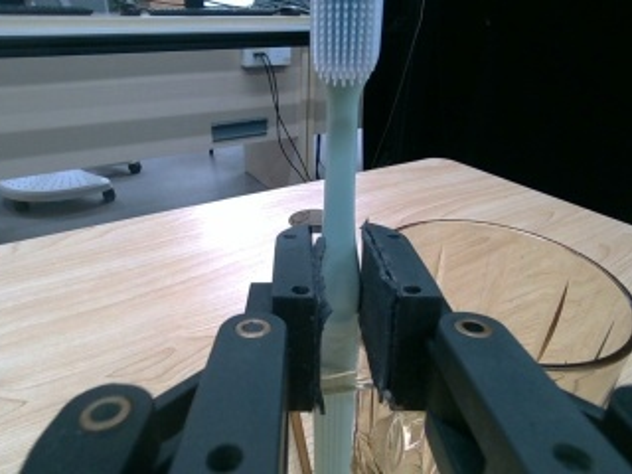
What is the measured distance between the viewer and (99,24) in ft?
3.401

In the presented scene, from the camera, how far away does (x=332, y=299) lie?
0.369 feet

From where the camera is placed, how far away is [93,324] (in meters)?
0.256

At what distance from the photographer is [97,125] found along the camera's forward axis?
1.291 meters

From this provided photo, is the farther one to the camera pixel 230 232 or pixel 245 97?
pixel 245 97

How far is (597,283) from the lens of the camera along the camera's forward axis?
140 millimetres

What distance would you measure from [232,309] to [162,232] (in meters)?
0.130

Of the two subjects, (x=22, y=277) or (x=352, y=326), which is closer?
(x=352, y=326)

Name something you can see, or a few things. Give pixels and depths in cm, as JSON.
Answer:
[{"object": "toothbrush", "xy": [338, 196], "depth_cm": 10.8}]

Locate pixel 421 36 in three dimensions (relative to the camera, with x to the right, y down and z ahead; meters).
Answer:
(0.323, -0.617, 1.331)

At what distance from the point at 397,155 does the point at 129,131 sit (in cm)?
90.5

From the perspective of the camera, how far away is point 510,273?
16.8cm

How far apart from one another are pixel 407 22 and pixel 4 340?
1.366 m

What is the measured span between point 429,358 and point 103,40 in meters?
1.090

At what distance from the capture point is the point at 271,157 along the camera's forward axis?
1931 millimetres

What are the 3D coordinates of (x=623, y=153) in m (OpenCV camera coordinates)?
(0.731, -0.200, 1.053)

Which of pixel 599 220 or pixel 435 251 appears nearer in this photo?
pixel 435 251

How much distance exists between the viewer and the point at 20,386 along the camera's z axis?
0.212 m
